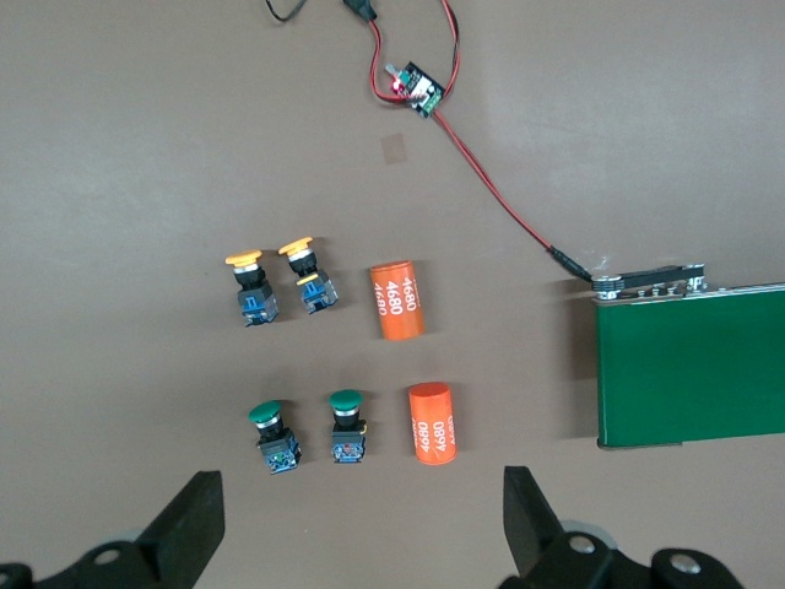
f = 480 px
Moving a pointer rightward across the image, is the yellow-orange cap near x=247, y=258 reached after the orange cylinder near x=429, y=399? No
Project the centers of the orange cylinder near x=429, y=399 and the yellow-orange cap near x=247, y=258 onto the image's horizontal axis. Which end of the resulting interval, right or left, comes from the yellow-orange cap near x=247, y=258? Left
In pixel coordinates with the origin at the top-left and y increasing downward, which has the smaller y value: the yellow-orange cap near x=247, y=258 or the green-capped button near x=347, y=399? The yellow-orange cap
